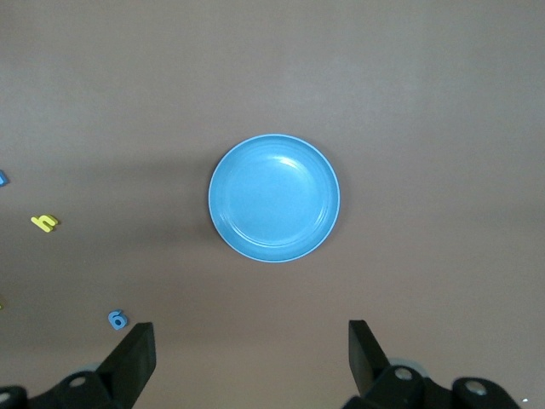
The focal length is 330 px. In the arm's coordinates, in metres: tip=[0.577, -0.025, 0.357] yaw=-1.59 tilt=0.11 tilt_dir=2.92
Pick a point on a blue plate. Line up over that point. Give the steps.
Blue plate: at (275, 196)
Spot straight below the gripper: (269, 194)
Error right in the image ≈ 0.009 m
Error up in the image ≈ -0.004 m
Image right, in the arm's axes = (cos(yaw), sin(yaw)) = (cos(-1.59), sin(-1.59)) = (-0.019, -1.000)
Image up, in the arm's axes = (-sin(yaw), cos(yaw)) = (1.000, -0.019)
Move = error right * image right + error up * image up = 0.009 * (-0.019, -1.000) + (-0.004) * (1.000, -0.019) = (-0.004, -0.009) m
Goal = tip + move = (0.577, -0.025) + (-0.004, -0.009) = (0.573, -0.034) m
Distance to move = sqrt((-0.004)^2 + (-0.009)^2) = 0.010 m
Lined up to begin with (within 0.02 m)? 0.010 < 0.02, so yes
